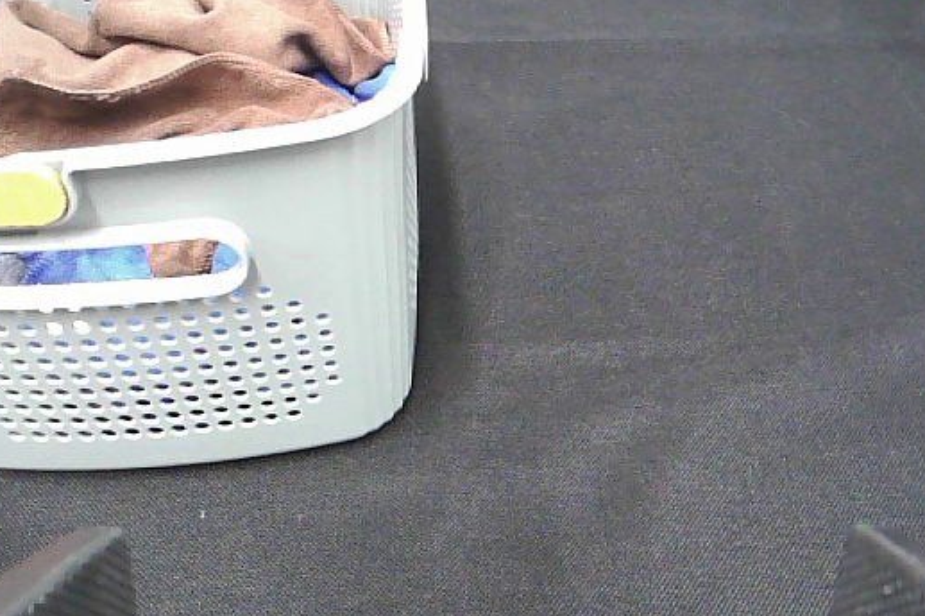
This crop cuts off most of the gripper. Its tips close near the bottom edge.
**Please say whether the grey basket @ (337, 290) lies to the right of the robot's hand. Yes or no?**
no

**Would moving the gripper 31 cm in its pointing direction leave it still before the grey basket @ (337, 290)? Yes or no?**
no

